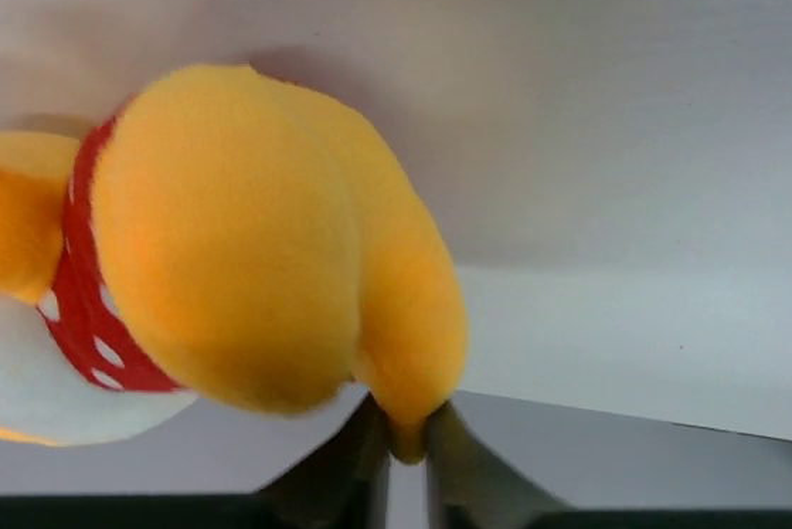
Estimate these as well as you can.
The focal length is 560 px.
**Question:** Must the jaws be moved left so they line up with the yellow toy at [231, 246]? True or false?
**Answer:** True.

